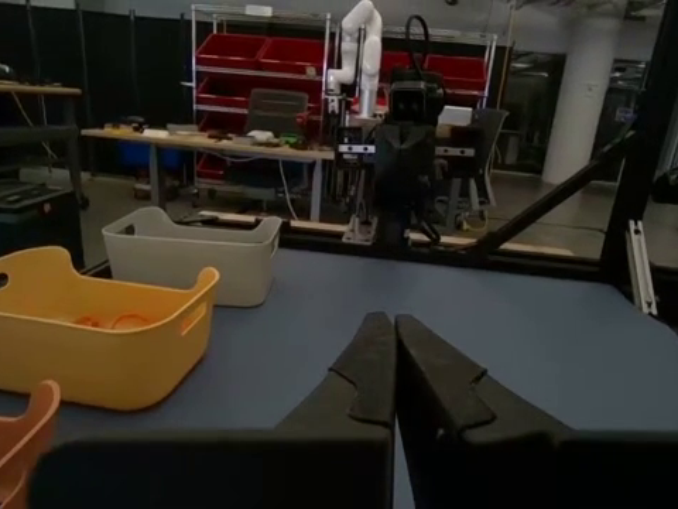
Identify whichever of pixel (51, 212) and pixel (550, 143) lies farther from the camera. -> pixel (550, 143)
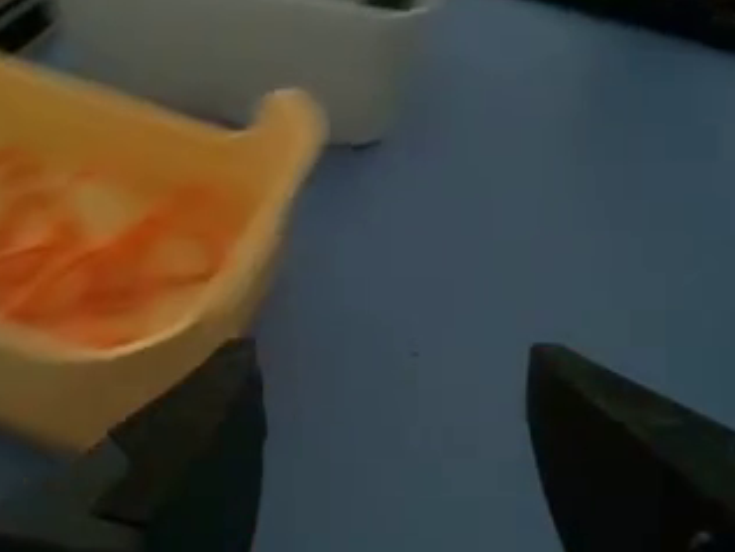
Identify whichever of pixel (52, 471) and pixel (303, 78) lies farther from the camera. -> pixel (303, 78)
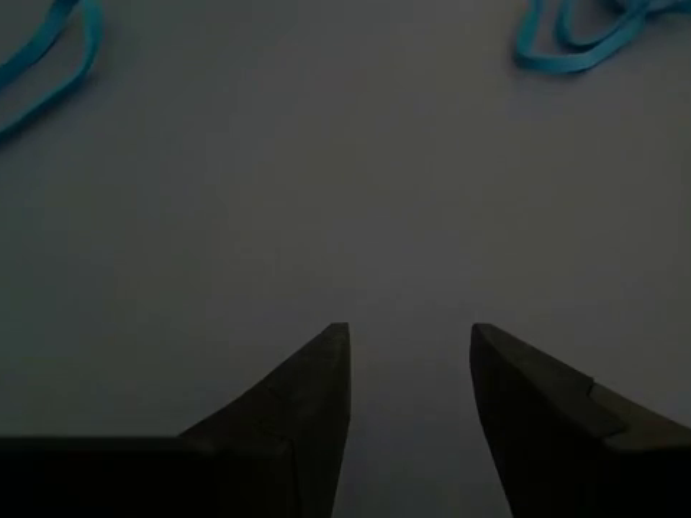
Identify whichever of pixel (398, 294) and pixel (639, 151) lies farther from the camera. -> pixel (639, 151)
